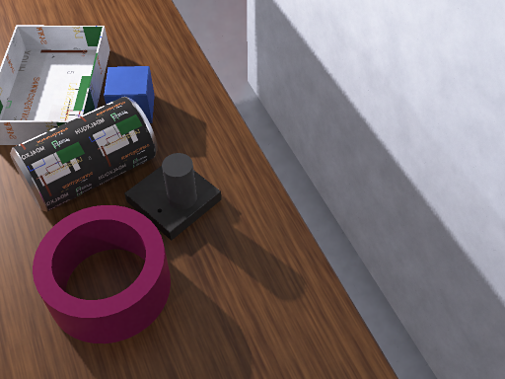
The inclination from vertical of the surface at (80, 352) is 90°.
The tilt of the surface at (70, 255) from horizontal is 90°.
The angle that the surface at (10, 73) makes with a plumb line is 0°.
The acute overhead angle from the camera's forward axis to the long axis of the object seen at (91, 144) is 55°.
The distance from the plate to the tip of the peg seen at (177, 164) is 2 inches.
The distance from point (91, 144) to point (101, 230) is 3 inches.
